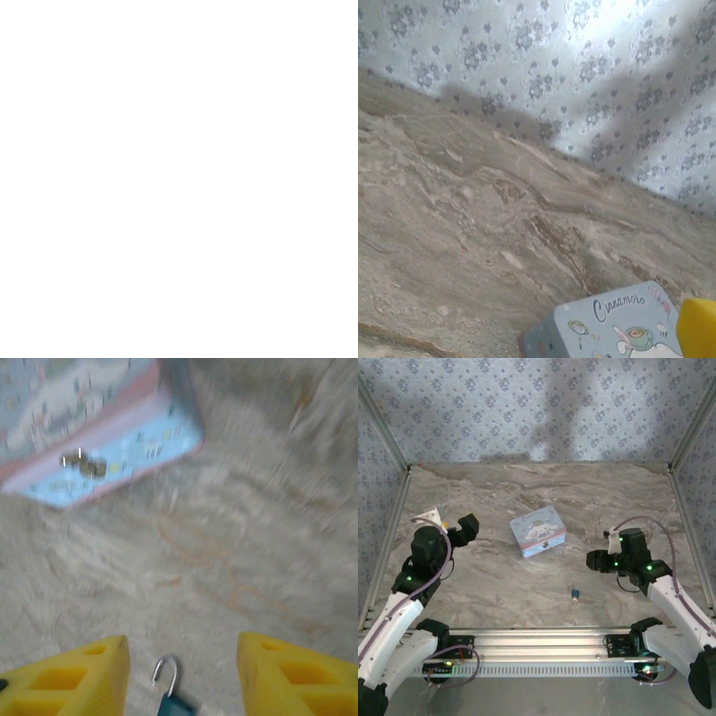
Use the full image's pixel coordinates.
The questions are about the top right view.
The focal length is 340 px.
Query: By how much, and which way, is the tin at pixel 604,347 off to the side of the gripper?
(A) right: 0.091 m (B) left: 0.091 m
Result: A
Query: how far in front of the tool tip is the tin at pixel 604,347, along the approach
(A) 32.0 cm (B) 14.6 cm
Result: B
